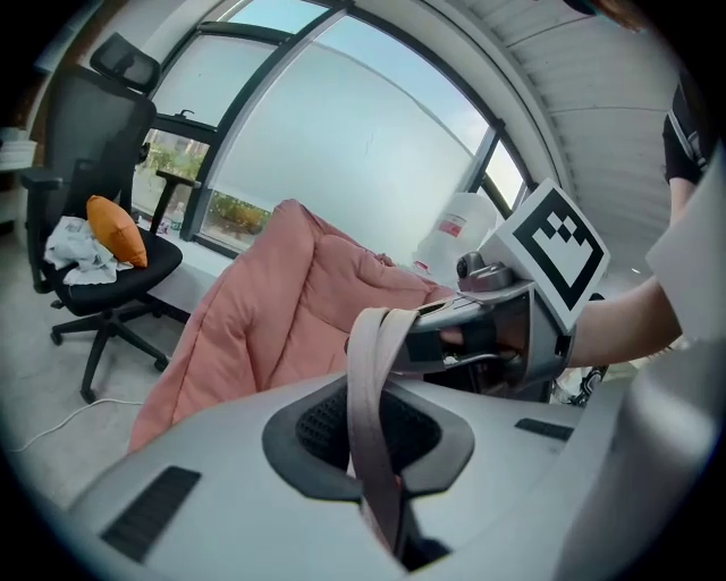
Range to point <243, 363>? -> Maybe 23.6 centimeters.
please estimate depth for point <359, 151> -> Depth: 99.2 centimeters.
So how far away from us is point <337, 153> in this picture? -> Roughly 96.6 centimeters from the viewpoint.
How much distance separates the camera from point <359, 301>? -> Looks like 44.9 centimeters.
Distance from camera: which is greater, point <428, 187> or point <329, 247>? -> It would be point <428, 187>.
